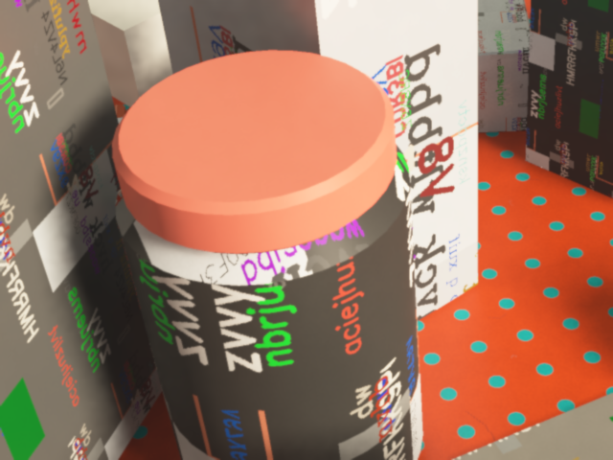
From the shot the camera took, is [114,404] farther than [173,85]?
Yes

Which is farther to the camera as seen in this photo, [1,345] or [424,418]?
[424,418]

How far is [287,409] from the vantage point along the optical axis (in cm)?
27.4

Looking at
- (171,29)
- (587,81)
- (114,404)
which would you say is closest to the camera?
(114,404)

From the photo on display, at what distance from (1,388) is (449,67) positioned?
156mm

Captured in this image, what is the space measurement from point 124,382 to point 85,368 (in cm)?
2.6

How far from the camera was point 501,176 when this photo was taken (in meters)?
0.435

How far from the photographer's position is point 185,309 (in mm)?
259

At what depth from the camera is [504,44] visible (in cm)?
43.8

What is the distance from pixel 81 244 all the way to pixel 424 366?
0.124 meters

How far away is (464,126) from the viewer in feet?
1.117

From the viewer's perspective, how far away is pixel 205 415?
0.932 ft

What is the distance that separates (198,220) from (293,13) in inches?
3.08

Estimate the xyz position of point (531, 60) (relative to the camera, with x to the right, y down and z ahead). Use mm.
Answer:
(84, -63, 410)

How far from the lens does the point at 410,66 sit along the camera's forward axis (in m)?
0.313

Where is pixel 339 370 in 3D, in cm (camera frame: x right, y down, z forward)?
(0.8, 3.5, 27.0)

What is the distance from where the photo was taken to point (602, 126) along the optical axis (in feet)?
1.316

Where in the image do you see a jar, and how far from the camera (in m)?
(274, 259), 0.248 m
